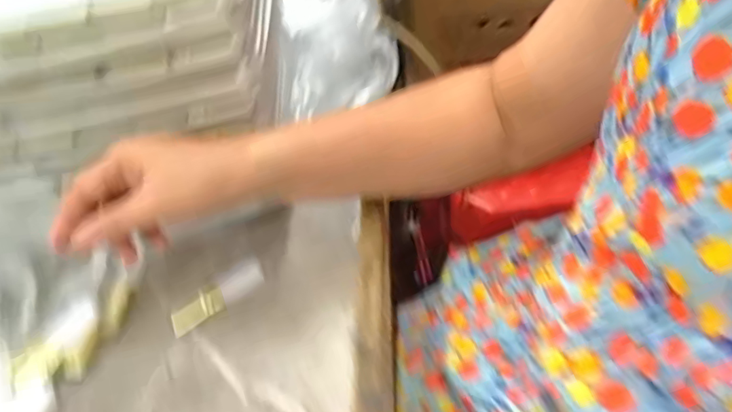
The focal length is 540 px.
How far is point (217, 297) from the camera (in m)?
0.41
